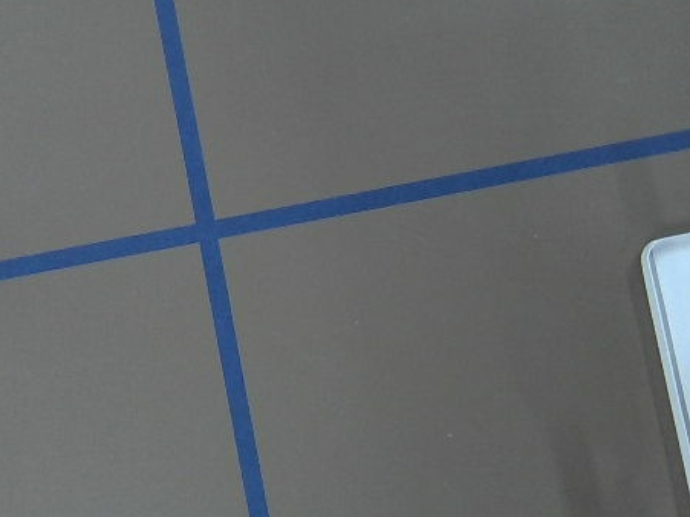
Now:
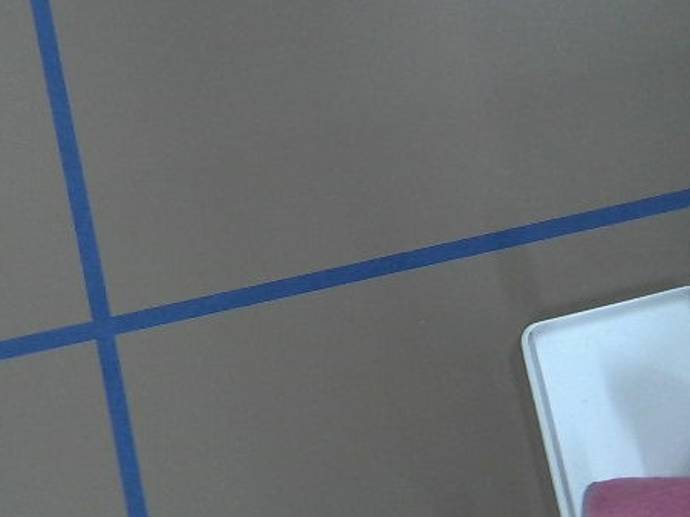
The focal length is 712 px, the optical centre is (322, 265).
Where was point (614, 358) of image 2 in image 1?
out of view
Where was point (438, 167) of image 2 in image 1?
[557, 73]
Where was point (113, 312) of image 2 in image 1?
[217, 216]
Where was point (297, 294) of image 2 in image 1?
[406, 203]
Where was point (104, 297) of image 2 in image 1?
[208, 200]
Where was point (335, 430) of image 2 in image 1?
[443, 344]
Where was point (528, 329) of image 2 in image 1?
[649, 246]
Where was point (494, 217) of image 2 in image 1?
[616, 128]
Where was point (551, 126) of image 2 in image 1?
[679, 33]
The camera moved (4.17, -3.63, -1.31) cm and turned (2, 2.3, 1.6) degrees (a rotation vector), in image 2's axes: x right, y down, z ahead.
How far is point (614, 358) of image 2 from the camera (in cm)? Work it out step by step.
Match in image 1: out of view, so can't triangulate
Estimated depth ≈ 38.9 cm
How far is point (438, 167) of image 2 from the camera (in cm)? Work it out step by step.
Match in image 1: (557, 73)
Lens distortion: small
With the camera's turn undone = (557, 73) rotated by (-2, -2.3, -1.6) degrees = (519, 96)
Parallax in x = 519 − 438 = 81 px
Pixels from centre = 519 − 322 = 197 px
Depth = (focal length × move right − pixels from centre × move ahead) ÷ parallax = (712 × 4.17 − 197 × (-1.31)) ÷ 81 = (2969.04 − (-258.07)) ÷ 81 = 3227.11 ÷ 81 = 39.8 cm
